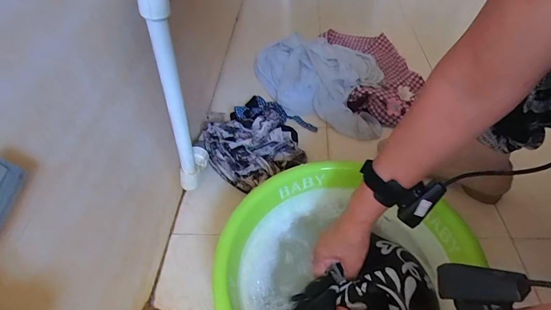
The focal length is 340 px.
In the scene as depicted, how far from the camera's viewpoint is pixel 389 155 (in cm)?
39.5

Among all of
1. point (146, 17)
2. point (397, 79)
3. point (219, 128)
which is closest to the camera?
point (146, 17)

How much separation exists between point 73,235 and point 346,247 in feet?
1.107

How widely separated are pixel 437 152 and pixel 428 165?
0.073ft

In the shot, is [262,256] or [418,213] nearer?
[418,213]

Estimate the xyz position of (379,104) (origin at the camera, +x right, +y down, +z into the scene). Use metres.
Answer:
(0.237, -0.112, 0.770)

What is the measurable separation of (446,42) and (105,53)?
1.871m

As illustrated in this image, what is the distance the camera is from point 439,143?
367mm

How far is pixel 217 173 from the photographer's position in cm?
70.6

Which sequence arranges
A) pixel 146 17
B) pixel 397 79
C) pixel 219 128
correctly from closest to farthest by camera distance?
1. pixel 146 17
2. pixel 219 128
3. pixel 397 79

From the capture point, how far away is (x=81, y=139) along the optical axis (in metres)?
0.399

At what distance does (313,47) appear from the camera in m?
0.945

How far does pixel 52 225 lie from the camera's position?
1.128 feet

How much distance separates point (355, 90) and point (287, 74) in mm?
207

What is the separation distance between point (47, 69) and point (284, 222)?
38.3 cm

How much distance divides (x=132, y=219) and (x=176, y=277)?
0.127 meters

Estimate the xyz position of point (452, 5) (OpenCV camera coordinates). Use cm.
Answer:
(97.1, -81.3, 188.3)

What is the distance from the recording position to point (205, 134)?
727mm

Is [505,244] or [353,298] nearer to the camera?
[353,298]

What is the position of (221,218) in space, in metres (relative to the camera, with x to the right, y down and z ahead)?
(-0.102, 0.123, 0.638)

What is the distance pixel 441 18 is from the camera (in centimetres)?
189.7

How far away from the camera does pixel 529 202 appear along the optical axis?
0.589 meters

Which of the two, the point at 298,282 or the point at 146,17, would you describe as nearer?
the point at 146,17
